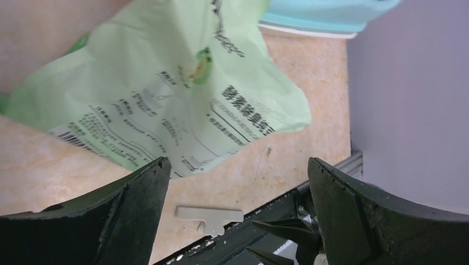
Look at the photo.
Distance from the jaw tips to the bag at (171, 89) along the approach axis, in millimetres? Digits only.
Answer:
88
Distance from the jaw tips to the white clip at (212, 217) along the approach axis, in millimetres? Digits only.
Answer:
79
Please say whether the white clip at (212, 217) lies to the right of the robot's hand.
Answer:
No.
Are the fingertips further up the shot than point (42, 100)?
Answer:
No.
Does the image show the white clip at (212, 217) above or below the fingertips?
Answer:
Below.
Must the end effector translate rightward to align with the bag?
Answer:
No.
